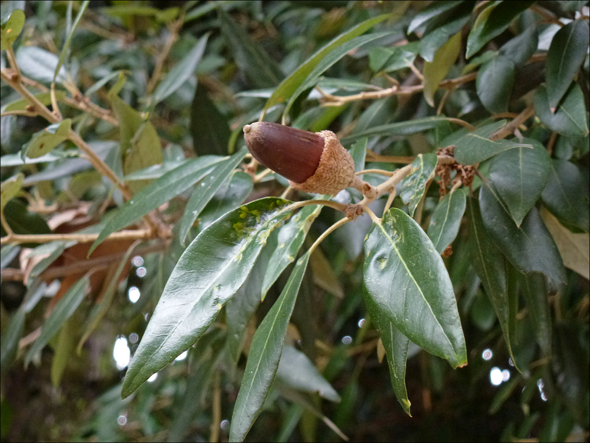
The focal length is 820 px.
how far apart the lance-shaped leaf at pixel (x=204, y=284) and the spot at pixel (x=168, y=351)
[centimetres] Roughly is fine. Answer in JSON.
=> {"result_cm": 2}
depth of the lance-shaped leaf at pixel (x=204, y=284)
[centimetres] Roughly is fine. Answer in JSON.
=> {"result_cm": 20}
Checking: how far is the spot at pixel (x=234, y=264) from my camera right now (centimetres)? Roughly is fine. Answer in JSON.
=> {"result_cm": 20}
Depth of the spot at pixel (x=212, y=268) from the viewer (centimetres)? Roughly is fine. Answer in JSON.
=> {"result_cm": 20}
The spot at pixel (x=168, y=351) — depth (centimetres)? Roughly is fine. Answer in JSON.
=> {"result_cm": 19}
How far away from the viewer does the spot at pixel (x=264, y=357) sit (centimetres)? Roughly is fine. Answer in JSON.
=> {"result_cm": 20}
